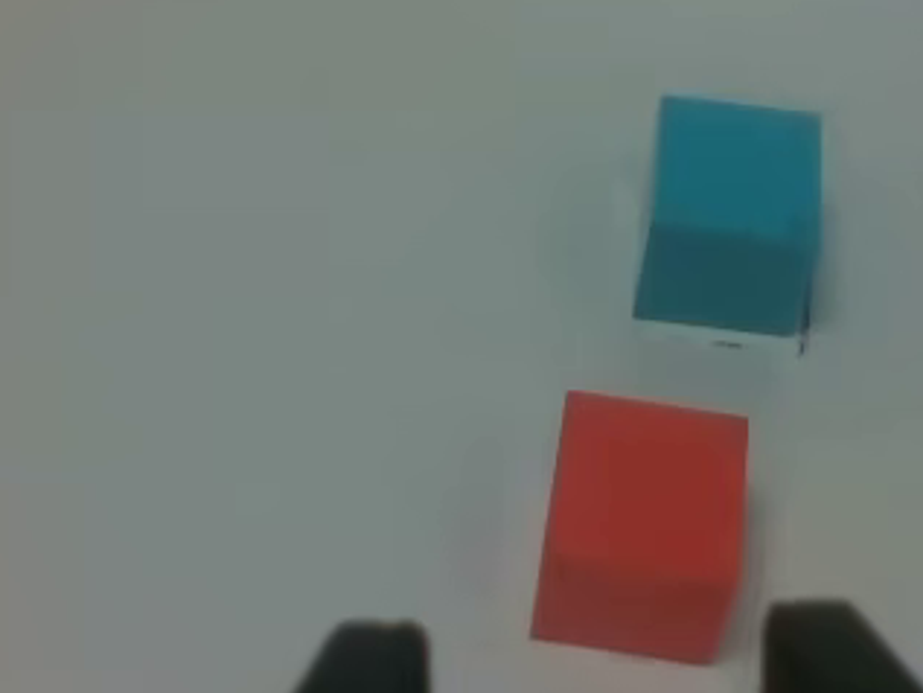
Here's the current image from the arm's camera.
If this image were displayed mirrored, would the red block at column 642, row 554 show up on the right or left half?
(1) right
(2) left
(2)
If the image were mirrored left to right before planning, on which side, right or left, would the blue block at column 732, row 248 appear?
(1) right
(2) left
(2)
If this picture were rotated 90 degrees clockwise, which of the red block at column 642, row 554 or the blue block at column 732, row 248 would be further left?
(1) the blue block
(2) the red block
(2)
Suppose the left side of the image were blacked out. Would the red block at column 642, row 554 be hidden?
(1) yes
(2) no
(2)
